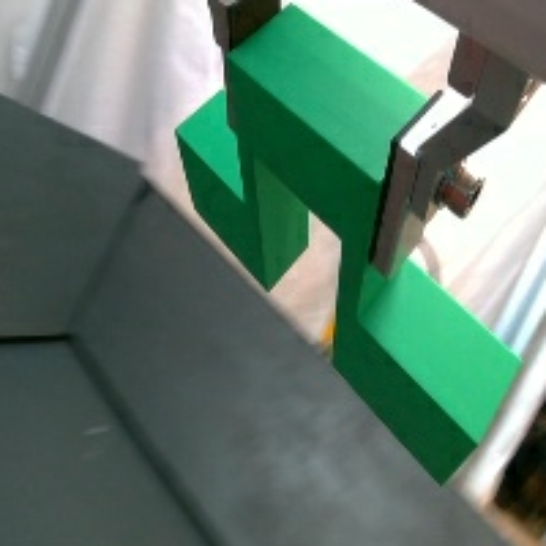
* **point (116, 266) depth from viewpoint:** 0.59 meters
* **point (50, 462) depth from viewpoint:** 0.39 meters
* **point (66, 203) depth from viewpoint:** 0.54 meters
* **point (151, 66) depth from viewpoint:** 0.78 meters
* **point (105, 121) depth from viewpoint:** 0.83 meters
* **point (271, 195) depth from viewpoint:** 0.17 meters
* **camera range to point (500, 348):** 0.14 meters
